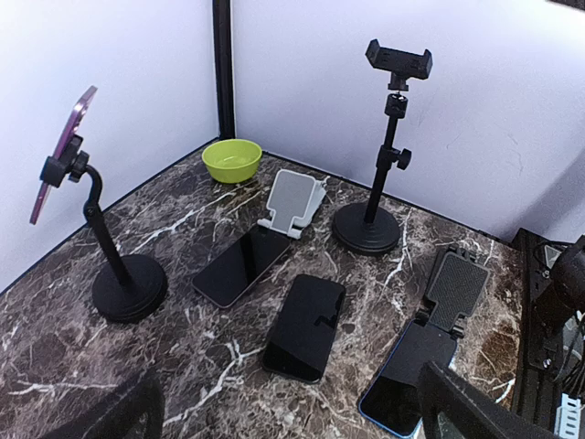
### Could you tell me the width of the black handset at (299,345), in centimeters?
I'd estimate 7.1 cm.

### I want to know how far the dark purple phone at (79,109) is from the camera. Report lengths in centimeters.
The camera is 21.3 cm from the dark purple phone at (79,109).

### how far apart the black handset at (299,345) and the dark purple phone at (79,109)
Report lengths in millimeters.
Somewhere around 327 mm.

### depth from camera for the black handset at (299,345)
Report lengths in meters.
Its depth is about 0.341 m.

